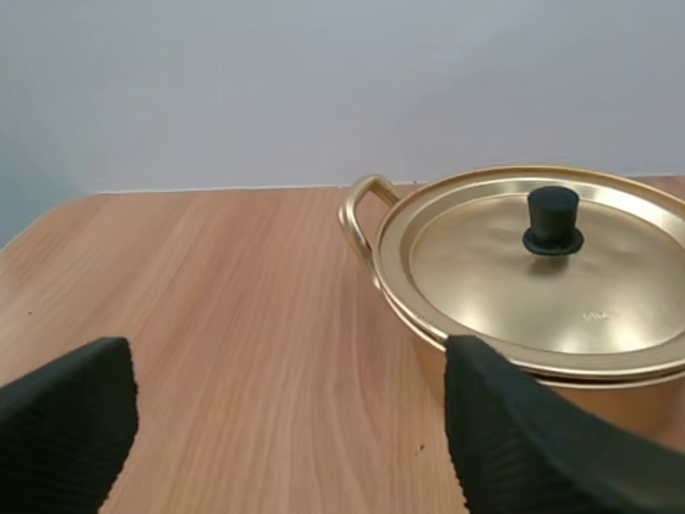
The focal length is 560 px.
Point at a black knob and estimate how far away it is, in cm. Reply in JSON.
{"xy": [553, 235], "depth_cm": 25.4}
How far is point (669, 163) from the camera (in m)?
0.463
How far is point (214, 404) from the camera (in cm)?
29.7
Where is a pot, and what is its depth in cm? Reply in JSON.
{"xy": [591, 278], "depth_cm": 24.1}
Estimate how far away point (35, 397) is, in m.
0.086
